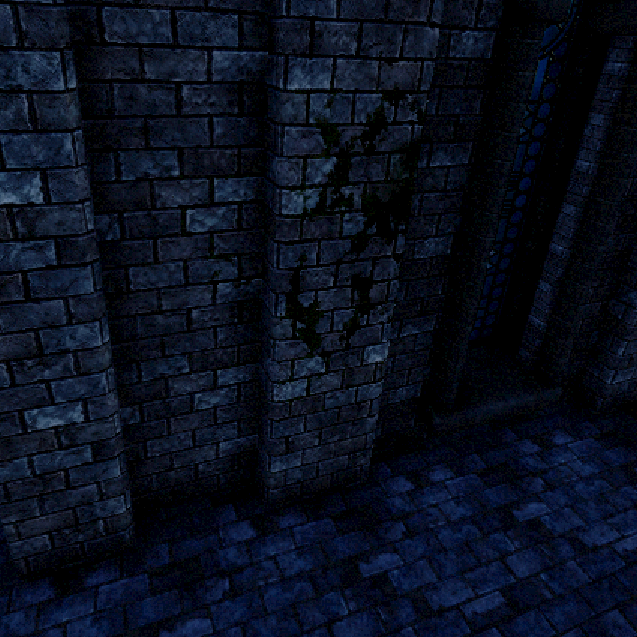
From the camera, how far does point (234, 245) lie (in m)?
3.22

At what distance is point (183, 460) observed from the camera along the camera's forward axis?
4048 mm

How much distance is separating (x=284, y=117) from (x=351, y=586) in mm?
3377

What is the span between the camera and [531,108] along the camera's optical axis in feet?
13.7

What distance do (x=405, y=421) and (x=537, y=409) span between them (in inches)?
53.9

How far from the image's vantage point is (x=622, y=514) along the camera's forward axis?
15.4 feet

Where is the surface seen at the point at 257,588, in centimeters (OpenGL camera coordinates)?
(-48, -194, -378)

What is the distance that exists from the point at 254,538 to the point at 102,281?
2463 millimetres

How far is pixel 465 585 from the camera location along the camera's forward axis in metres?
3.99

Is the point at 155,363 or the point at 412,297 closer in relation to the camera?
the point at 155,363

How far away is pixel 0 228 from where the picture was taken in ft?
7.58

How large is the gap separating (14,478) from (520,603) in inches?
144

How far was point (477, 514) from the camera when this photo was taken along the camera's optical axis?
14.8 feet

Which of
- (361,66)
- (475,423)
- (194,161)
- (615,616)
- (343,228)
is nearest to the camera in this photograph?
(361,66)

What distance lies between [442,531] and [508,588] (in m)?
0.57

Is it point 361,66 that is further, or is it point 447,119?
point 447,119

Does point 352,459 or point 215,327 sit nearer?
point 215,327

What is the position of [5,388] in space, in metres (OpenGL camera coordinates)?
(-1.87, -0.41, -2.78)

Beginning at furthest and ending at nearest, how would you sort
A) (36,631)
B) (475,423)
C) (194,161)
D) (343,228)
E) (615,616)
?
(475,423) > (615,616) > (36,631) > (343,228) > (194,161)

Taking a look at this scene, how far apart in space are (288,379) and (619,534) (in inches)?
124

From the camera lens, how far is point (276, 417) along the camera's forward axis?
381 cm

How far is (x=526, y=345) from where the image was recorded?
5216 mm

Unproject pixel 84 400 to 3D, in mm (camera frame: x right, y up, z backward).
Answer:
(-1506, -511, -3043)
